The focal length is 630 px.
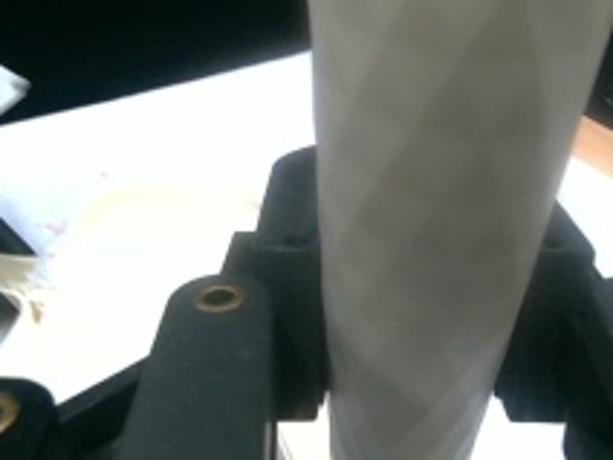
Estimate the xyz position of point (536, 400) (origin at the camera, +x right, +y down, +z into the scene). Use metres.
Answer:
(0.031, 0.023, 0.085)

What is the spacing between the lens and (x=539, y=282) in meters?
0.08

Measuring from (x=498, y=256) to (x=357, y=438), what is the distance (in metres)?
0.04

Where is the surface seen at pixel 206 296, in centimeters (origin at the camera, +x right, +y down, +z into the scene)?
(-1.2, 0.8, 7.8)

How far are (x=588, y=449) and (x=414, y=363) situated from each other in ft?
0.07

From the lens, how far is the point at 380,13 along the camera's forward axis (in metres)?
0.05

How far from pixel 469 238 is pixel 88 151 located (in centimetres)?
42.5

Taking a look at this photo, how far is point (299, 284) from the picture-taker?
8.3 centimetres

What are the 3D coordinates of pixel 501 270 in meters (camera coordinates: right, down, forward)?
(0.020, 0.004, 0.064)

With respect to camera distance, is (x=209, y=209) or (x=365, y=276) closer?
(x=365, y=276)

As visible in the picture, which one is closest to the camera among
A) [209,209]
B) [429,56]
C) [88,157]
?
[429,56]

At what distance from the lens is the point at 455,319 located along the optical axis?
6.8 cm

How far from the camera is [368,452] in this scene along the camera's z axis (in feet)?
0.29

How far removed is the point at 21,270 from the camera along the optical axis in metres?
0.34

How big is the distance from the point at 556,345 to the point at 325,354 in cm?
3.1

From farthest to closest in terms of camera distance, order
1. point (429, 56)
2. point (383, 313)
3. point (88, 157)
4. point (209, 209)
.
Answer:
point (88, 157), point (209, 209), point (383, 313), point (429, 56)

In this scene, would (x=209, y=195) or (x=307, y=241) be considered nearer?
(x=307, y=241)

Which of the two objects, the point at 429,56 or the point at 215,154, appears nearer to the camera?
the point at 429,56

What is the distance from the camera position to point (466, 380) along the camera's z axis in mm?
76

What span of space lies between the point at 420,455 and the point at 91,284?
0.28 metres

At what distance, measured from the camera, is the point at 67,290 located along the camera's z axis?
334 millimetres

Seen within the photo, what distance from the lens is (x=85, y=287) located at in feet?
1.10
